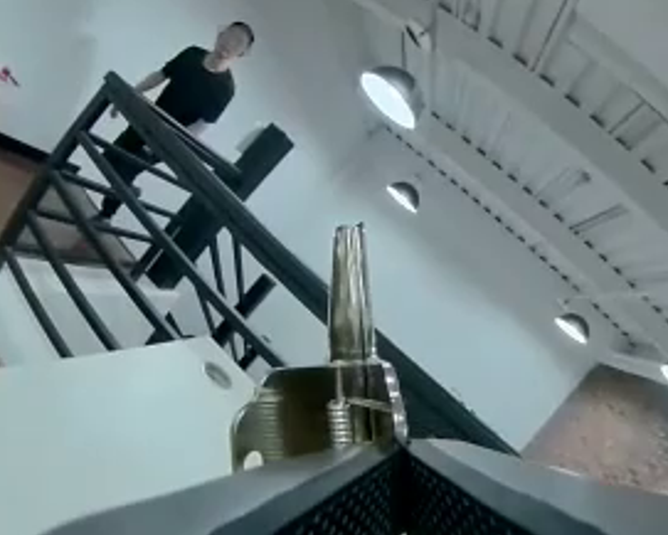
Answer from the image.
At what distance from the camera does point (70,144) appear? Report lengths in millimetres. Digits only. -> 1198
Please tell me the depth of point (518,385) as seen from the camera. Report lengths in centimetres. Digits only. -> 555.7
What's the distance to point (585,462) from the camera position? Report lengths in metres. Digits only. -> 3.908
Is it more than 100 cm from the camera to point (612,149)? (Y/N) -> Y
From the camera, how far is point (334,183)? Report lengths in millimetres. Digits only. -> 6491
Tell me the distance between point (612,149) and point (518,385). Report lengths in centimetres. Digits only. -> 454.1
